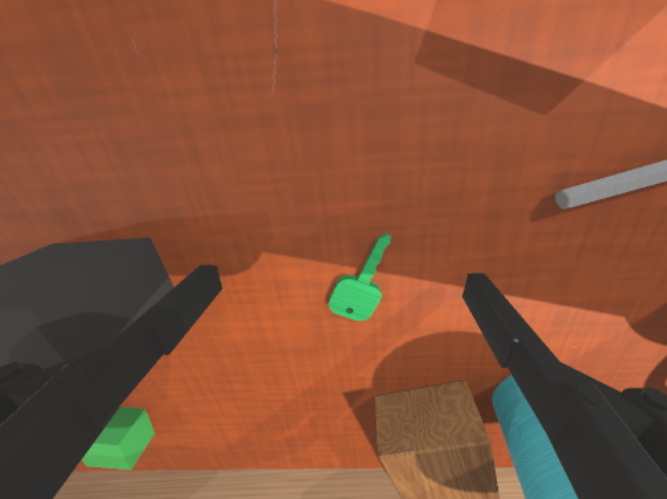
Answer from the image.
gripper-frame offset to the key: 0.8 cm right, then 0.9 cm down, then 0.5 cm forward
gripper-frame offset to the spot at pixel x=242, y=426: 7.4 cm left, then 13.3 cm down, then 0.8 cm forward
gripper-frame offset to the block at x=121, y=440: 13.7 cm left, then 11.4 cm down, then 1.1 cm back
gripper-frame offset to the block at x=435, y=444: 4.7 cm right, then 8.5 cm down, then 2.1 cm back
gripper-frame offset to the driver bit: 10.7 cm right, then 4.5 cm up, then 0.3 cm forward
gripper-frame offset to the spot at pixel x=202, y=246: 6.4 cm left, then 1.2 cm up, then 0.8 cm forward
